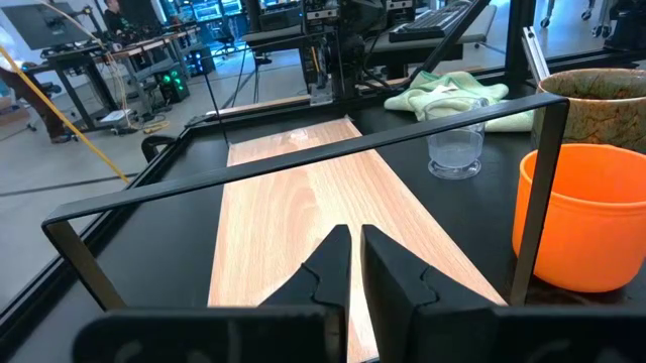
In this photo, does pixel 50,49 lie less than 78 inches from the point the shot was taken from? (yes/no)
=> No.
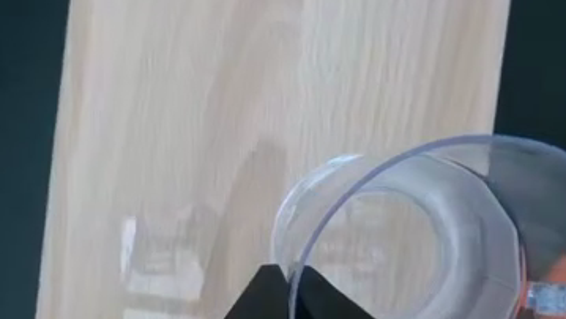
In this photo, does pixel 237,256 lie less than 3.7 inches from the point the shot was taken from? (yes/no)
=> No.
